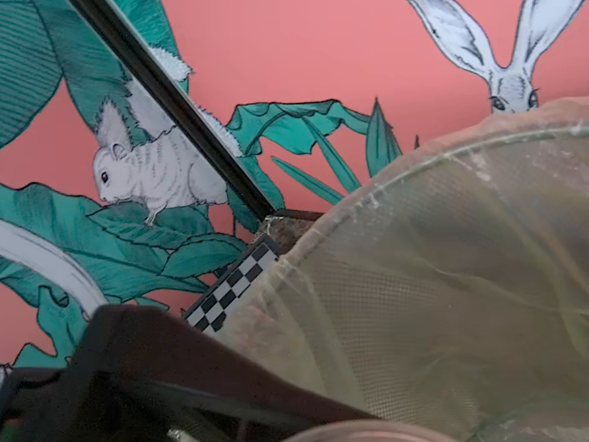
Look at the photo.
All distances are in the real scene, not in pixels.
Euclidean distance pixel (63, 9) to pixel (153, 196): 25.2 centimeters
farther object (pixel (490, 87) | pixel (63, 9)): pixel (63, 9)
pixel (437, 183) distance to camera: 23.9 centimeters
range to pixel (103, 240): 72.4 centimeters
extra camera distance pixel (583, 76) compared to pixel (389, 205): 10.8 centimeters
pixel (103, 240) / pixel (437, 183) distance: 60.5 centimeters
pixel (153, 196) z distance from camera: 77.0 centimeters
